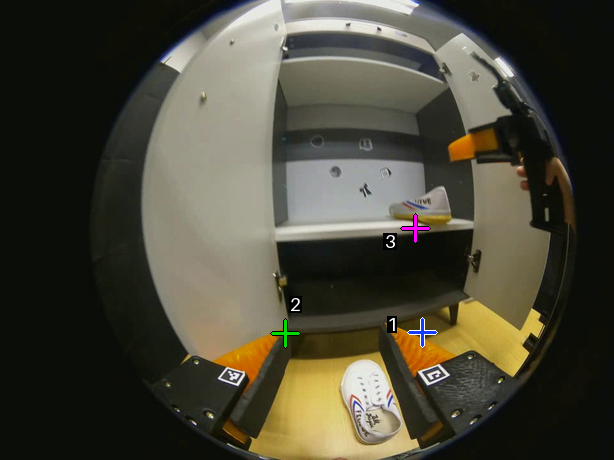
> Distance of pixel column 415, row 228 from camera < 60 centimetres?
Yes
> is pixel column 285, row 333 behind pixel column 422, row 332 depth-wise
No
